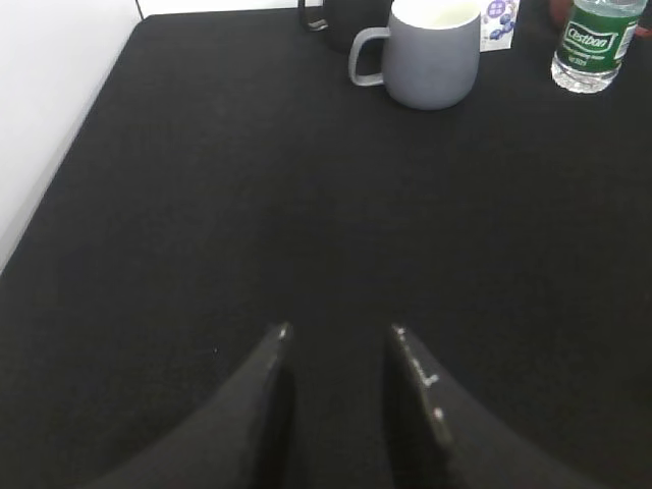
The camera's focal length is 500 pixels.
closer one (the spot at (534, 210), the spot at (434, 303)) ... The spot at (434, 303)
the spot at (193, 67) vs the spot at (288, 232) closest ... The spot at (288, 232)
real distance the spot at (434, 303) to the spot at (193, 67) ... 38 cm
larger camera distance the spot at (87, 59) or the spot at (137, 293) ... The spot at (87, 59)
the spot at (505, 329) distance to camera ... 32 cm
